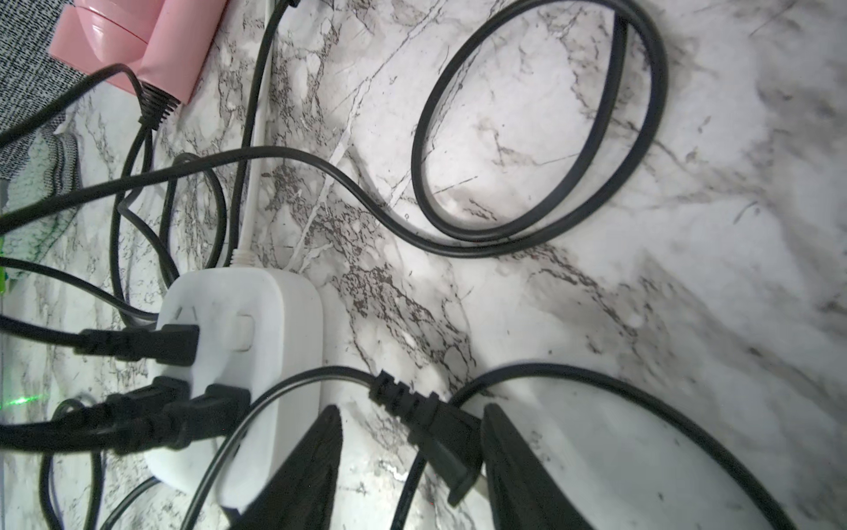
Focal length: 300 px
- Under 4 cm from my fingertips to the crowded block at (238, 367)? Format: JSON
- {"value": false}
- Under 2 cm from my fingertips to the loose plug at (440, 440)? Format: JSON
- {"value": true}
